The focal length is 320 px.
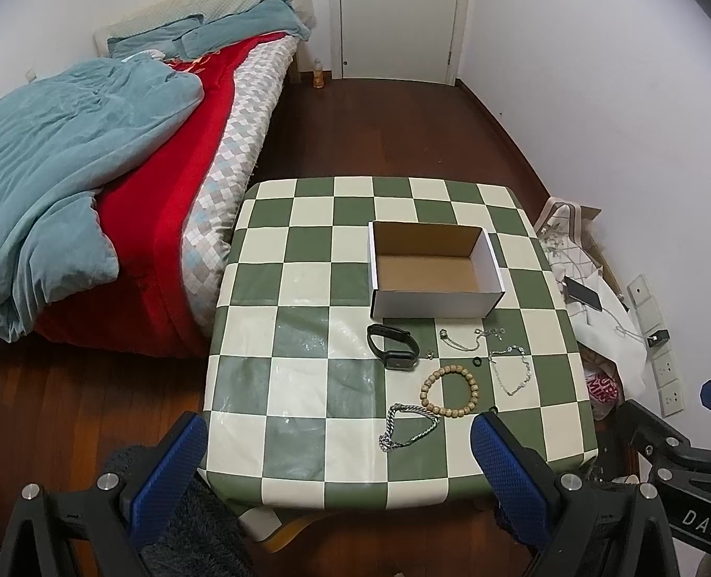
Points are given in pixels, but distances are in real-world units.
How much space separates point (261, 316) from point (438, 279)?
0.267 m

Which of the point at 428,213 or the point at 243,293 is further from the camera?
the point at 428,213

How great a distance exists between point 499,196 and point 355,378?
0.481m

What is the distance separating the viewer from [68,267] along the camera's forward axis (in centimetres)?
37.1

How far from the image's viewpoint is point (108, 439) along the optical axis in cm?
67.0

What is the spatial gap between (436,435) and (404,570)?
533 mm

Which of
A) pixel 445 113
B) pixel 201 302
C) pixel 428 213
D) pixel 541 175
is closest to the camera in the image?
pixel 201 302

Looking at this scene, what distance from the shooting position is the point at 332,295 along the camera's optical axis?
45.9 cm

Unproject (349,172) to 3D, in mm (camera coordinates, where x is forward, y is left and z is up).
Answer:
(1318, 21, 499)

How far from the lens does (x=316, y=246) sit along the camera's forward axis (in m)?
0.511

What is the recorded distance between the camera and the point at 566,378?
1.295 ft

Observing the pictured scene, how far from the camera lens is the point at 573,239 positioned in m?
0.889

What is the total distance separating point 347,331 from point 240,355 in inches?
5.85

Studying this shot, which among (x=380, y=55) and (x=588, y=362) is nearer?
(x=588, y=362)

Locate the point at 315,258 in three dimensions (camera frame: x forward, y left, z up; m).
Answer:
(0.496, 0.062, 0.047)

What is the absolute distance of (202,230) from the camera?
0.513 metres

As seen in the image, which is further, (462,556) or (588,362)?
(588,362)

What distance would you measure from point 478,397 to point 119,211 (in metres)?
0.689

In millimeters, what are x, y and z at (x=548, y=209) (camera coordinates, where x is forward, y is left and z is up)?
(834, -587, 254)

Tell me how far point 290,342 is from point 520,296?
0.363 metres

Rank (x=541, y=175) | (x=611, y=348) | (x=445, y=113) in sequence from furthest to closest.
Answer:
(x=445, y=113) → (x=541, y=175) → (x=611, y=348)

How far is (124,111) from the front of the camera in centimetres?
57.6

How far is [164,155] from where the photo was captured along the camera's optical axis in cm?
59.7
